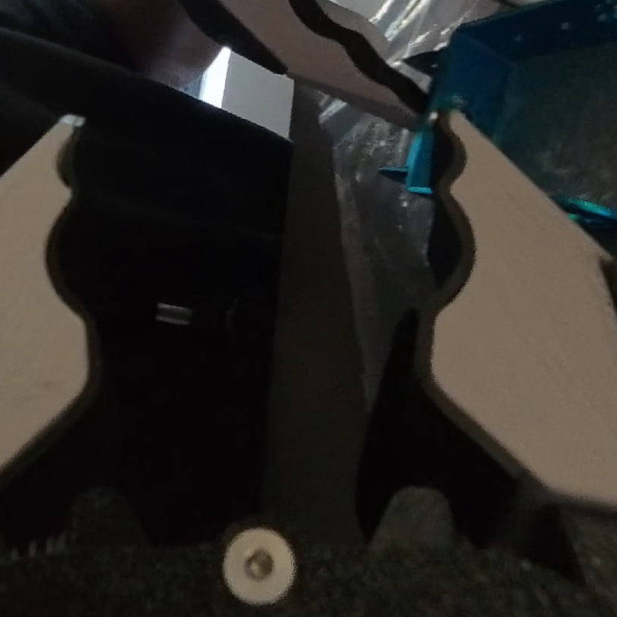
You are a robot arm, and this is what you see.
pixel (x=544, y=247) depth (from camera) (cm): 9.4
depth reading for the bracket at (x=557, y=28) (cm): 16.6
more remote of pixel (x=421, y=167) and pixel (x=134, y=232): pixel (x=134, y=232)
camera proximity pixel (x=224, y=514) vs pixel (x=461, y=595): pixel (x=461, y=595)
camera range to pixel (x=20, y=220) (cm): 9.4
depth reading for pixel (x=240, y=387) (cm): 29.2
